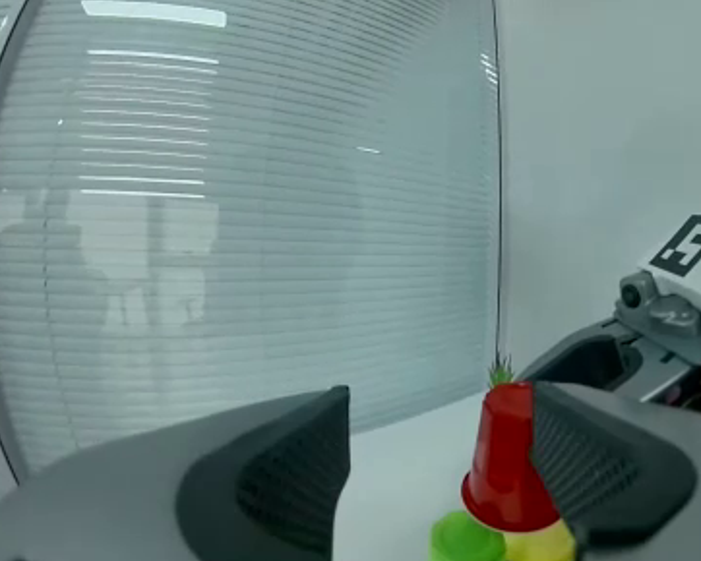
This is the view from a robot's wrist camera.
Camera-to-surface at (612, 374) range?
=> 158 mm.
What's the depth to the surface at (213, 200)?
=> 475 mm.
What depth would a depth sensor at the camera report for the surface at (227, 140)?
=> 466 mm.
